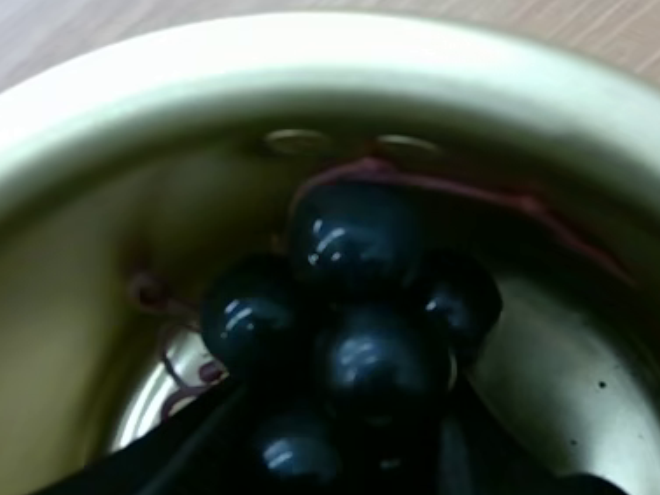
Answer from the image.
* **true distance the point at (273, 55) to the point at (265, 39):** 0.2 centimeters
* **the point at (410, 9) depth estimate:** 14.5 centimeters
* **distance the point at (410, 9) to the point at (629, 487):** 10.9 centimeters
